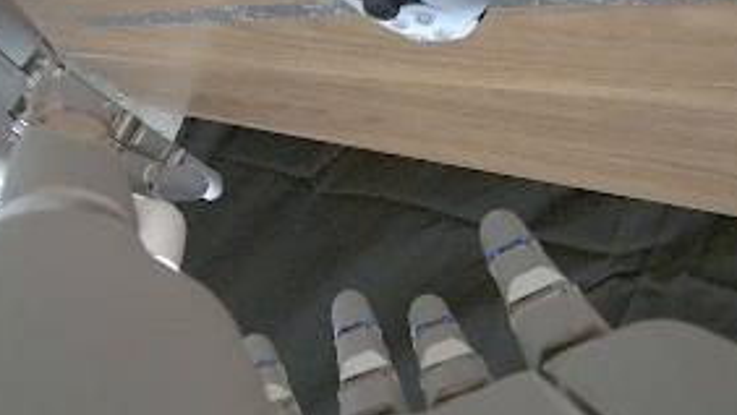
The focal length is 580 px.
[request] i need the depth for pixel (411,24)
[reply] Depth: 12.1 inches.
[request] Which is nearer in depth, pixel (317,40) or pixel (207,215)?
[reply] Pixel (317,40) is the nearer one.
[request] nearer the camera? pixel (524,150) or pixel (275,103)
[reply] Closer: pixel (524,150)
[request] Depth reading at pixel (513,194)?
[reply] I'd say 23.8 inches.
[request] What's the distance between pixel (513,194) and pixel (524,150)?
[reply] That's roughly 3.1 inches.
